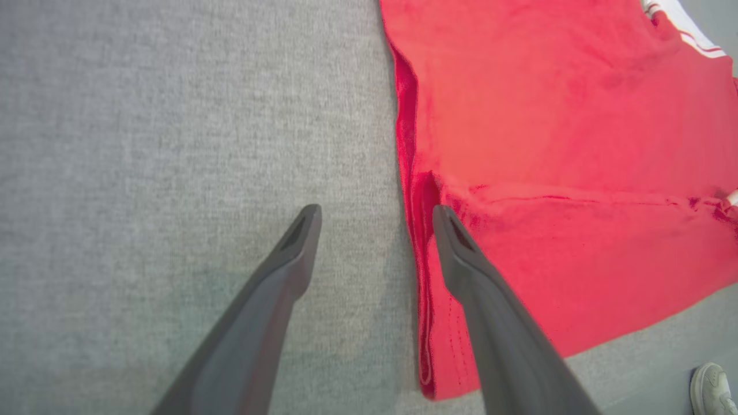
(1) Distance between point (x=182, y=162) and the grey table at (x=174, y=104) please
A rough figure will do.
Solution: About 0.02 m.
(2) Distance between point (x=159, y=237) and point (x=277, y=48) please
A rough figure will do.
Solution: About 0.09 m.
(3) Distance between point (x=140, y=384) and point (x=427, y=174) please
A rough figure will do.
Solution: About 0.13 m.
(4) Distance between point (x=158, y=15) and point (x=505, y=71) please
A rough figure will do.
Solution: About 0.16 m.
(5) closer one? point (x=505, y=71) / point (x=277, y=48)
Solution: Point (x=277, y=48).
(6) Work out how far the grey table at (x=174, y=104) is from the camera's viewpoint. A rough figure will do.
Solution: About 0.10 m.
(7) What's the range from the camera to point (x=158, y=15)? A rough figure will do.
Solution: About 0.11 m.
